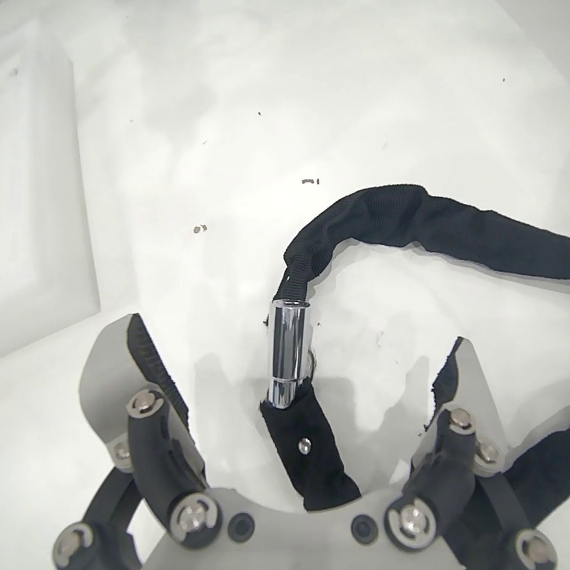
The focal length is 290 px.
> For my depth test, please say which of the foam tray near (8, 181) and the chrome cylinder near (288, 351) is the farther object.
The foam tray.
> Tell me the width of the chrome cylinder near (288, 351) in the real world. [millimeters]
20 mm.
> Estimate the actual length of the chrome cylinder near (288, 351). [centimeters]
4.8 cm.
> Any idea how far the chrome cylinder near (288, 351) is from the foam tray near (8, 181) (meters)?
0.224 m.
